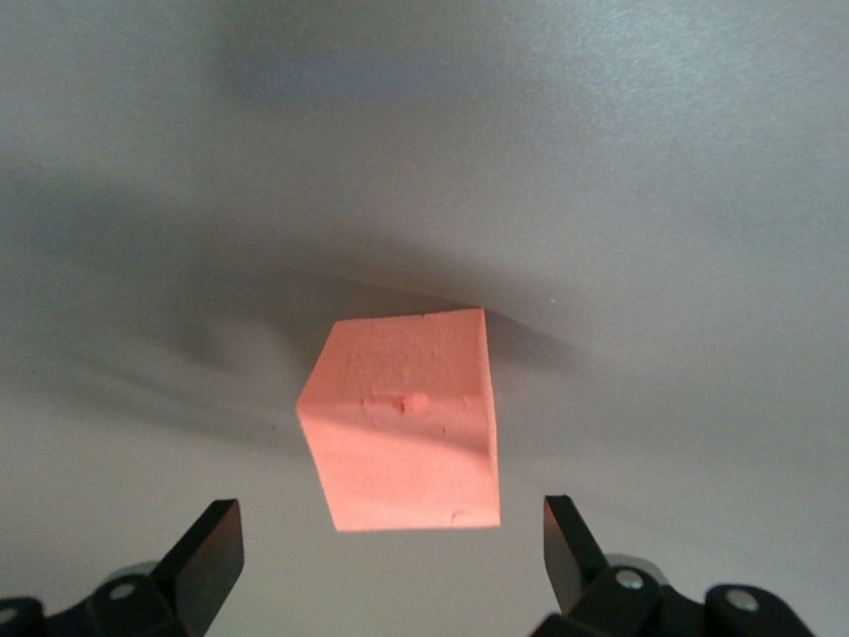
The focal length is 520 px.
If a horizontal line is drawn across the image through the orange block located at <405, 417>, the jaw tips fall below it.
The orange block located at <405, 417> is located 2.9 cm from the end effector's fingertips.
